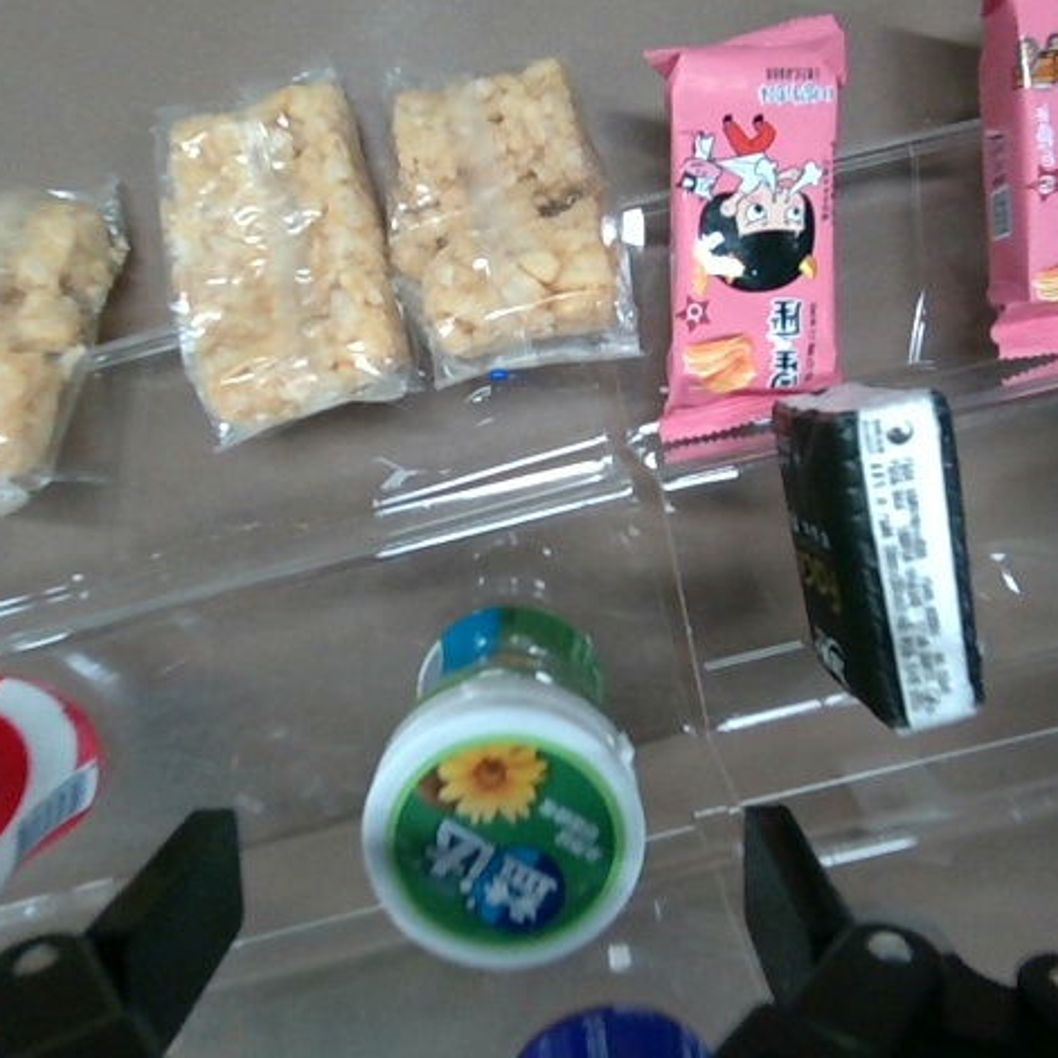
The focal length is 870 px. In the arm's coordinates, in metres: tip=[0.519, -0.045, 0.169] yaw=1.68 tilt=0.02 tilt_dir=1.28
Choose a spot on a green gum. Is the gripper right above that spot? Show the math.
Green gum: at (503, 818)
Going straight down, the gripper lands at: (502, 797)
Offset right in the image: about 0.000 m
Offset up in the image: about -0.004 m
Image right, in the arm's axes = (cos(yaw), sin(yaw)) = (cos(1.68), sin(1.68)) = (-0.109, 0.994)
Image up, in the arm's axes = (-sin(yaw), cos(yaw)) = (-0.994, -0.109)
Move = offset right * image right + offset up * image up = 0.000 * (-0.109, 0.994) + (-0.004) * (-0.994, -0.109) = (0.004, 0.000) m
Goal = tip + move = (0.519, -0.045) + (0.004, 0.000) = (0.523, -0.045) m
Distance to move = sqrt(0.004^2 + 0.000^2) = 0.004 m
Lined up (within 0.02 m)? 0.004 < 0.02, so yes
